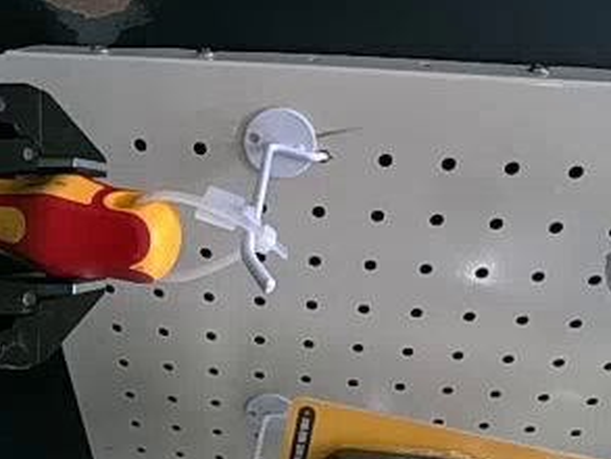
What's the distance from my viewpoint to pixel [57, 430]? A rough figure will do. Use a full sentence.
In this image, the depth of pixel [57, 430] is roughly 34 cm.
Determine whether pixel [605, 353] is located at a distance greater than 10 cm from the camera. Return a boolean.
true
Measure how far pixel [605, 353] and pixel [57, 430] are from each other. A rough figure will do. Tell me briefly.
Straight-line distance, pixel [605, 353] to pixel [57, 430]: 38 cm.
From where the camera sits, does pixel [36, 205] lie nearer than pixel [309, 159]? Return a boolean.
true
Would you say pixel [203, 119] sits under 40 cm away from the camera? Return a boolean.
true
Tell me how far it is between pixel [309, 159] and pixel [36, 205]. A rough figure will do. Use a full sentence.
The estimated distance from pixel [36, 205] to pixel [309, 159] is 12 cm.
